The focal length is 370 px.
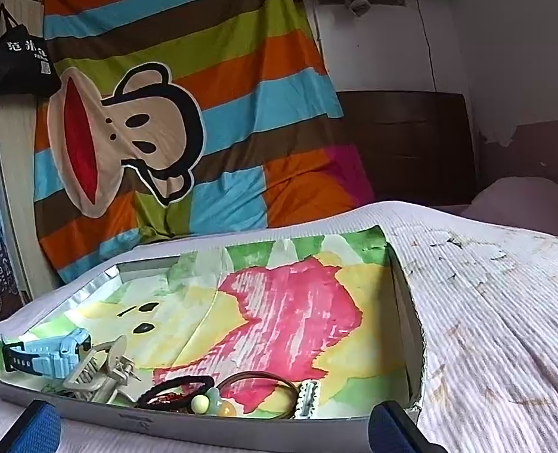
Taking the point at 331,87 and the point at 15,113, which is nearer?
the point at 15,113

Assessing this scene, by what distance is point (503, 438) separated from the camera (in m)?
0.150

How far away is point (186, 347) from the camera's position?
0.296 meters

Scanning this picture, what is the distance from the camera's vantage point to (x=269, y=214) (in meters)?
1.260

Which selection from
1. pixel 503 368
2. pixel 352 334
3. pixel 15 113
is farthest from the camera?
pixel 15 113

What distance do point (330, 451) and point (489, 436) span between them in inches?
3.67

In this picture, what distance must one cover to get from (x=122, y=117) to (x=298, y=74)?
29.88 inches

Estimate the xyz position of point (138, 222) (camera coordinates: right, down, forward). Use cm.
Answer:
(-51.2, -2.7, 127.8)

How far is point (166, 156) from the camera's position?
1.449 meters

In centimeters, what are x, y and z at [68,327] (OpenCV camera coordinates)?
(-23.0, 10.5, 34.2)

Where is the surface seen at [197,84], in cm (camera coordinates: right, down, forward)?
(-32.7, -63.9, 150.9)

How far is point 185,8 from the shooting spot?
4.854 feet

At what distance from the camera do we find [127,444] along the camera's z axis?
0.608 ft

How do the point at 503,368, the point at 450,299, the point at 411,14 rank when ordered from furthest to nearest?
the point at 411,14
the point at 450,299
the point at 503,368

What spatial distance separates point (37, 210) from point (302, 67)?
4.119 ft

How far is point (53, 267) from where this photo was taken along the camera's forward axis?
52.16 inches

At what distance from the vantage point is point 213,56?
1.509 m

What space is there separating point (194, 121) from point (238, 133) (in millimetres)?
205

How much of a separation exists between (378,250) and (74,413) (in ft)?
1.034

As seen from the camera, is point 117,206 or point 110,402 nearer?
point 110,402

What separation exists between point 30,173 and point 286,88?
1.110 metres

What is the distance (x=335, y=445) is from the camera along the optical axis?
0.164 m

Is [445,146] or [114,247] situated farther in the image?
[445,146]
